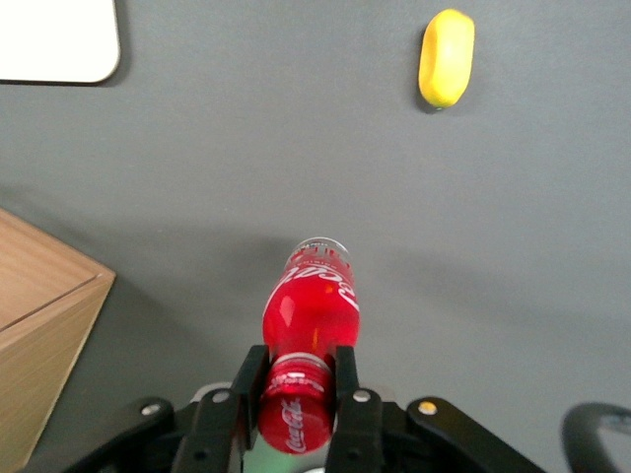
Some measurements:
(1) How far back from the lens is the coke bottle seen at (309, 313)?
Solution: 7 inches.
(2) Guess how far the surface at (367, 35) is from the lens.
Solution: 15 inches.
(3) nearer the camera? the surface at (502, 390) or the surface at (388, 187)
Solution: The surface at (388, 187).
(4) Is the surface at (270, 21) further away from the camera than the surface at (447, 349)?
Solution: No.
